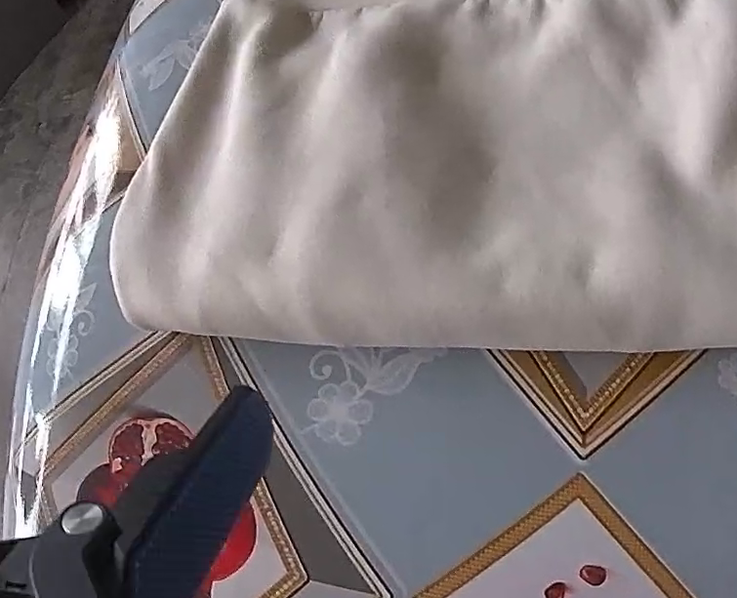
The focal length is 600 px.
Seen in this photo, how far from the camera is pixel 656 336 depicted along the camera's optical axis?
0.166m

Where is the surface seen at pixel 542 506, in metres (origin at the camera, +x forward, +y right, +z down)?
(0.176, 0.052, 0.067)

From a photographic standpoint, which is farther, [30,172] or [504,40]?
[30,172]

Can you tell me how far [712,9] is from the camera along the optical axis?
0.189 m

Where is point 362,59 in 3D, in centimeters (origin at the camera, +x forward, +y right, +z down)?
(23.3, -0.5, -9.7)

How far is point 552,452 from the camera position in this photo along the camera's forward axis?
182 mm

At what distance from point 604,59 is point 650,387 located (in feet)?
0.411

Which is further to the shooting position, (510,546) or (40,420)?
(40,420)

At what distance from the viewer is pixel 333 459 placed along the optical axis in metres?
0.200

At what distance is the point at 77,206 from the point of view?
11.18 inches

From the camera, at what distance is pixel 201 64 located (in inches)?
10.21

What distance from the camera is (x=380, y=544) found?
0.604 ft

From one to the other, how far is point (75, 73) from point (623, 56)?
1.226 metres

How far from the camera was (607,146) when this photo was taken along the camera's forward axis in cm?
19.4

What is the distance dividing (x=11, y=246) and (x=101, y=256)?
890mm

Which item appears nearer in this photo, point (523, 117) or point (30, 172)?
point (523, 117)

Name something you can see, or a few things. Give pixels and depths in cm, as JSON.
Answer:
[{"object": "fruit-patterned blue bed cover", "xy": [411, 453], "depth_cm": 19.4}, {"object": "folded cream cloth", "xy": [635, 160], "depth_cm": 18.7}]

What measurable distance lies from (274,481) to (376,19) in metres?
0.192
